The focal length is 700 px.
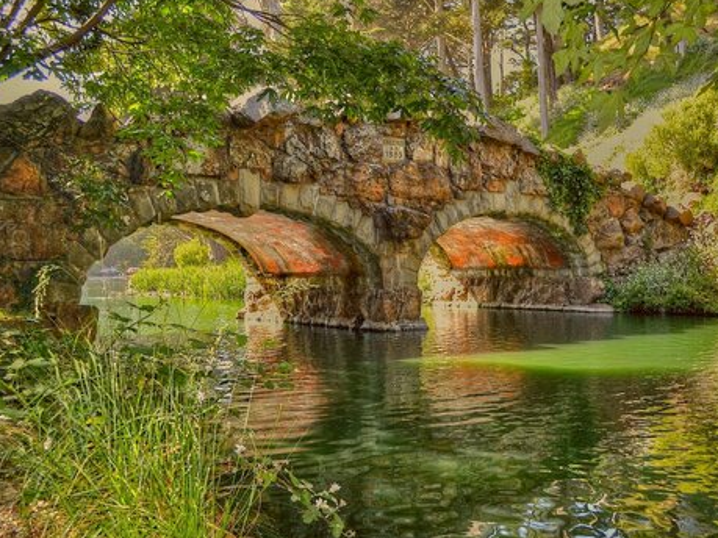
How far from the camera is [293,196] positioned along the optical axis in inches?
461

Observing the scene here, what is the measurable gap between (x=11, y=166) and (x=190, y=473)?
754 centimetres

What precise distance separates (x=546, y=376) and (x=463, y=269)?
12.8 meters

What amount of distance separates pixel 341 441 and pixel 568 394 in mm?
2623

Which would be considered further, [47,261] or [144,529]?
[47,261]

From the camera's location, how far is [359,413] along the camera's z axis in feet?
20.2

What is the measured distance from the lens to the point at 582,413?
5831 mm

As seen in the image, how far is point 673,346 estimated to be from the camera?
32.7ft

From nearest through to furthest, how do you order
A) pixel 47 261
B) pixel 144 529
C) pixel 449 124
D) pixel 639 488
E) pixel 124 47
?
pixel 144 529 < pixel 639 488 < pixel 449 124 < pixel 124 47 < pixel 47 261

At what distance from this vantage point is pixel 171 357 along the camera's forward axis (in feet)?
11.8

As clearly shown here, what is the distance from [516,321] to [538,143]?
3.88 m

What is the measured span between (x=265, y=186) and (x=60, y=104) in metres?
3.28

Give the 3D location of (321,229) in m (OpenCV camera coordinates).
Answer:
(-0.69, -0.73, 12.96)

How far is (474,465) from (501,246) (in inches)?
553

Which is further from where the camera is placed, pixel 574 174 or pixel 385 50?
pixel 574 174

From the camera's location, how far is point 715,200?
18443 mm

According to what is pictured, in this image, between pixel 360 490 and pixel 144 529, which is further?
pixel 360 490

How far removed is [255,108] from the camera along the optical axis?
36.4 ft

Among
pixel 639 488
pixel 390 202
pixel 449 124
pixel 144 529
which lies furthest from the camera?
pixel 390 202

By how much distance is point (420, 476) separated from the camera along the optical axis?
425 cm

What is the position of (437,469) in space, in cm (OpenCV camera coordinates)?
(48, 124, 435)

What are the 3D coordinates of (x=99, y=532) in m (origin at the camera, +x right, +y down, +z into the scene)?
(-0.84, 0.85, 2.31)

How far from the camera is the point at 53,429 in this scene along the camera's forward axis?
107 inches
